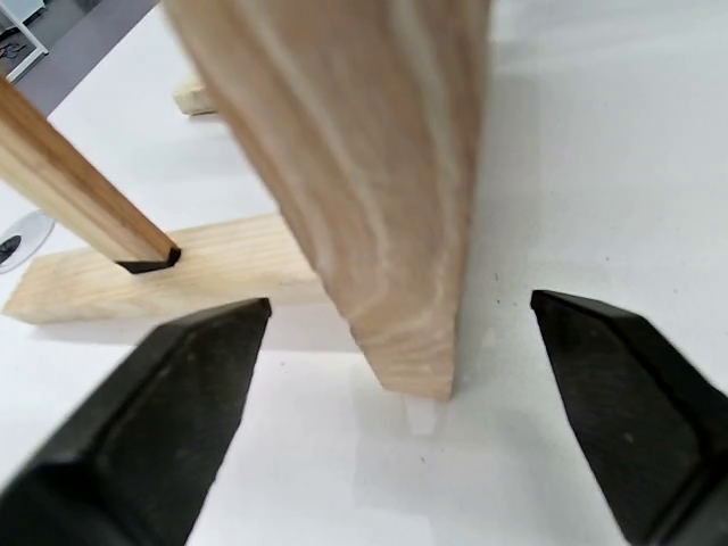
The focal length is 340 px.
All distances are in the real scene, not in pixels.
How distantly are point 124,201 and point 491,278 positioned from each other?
16.4cm

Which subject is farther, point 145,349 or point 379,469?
point 379,469

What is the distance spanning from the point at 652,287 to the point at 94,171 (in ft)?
0.74

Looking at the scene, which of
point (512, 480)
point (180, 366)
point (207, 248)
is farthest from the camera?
point (207, 248)

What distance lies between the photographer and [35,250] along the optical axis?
0.803ft

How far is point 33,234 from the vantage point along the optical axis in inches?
10.07

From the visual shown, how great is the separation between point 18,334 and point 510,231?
0.28 meters

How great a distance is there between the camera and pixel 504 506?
0.11 meters

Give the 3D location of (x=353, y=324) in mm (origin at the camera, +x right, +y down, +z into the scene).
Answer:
(-9, 10, 99)

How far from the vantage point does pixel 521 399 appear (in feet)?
0.41

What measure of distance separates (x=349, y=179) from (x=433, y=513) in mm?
107

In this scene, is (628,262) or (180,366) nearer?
(180,366)

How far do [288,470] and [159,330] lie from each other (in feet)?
0.28

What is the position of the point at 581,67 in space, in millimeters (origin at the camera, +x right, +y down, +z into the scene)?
(115, -130, 201)

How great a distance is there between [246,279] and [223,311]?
0.261ft

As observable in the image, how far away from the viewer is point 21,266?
238 mm

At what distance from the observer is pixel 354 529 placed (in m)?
0.12

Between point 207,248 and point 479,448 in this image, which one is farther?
point 207,248

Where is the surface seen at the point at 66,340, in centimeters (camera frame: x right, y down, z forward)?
(-17.6, 2.8, 19.1)

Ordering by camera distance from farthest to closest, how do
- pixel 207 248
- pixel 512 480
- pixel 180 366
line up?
pixel 207 248, pixel 512 480, pixel 180 366

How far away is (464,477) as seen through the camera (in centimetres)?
11.4

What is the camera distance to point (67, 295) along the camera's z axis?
183mm

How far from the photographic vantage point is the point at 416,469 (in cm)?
11.8
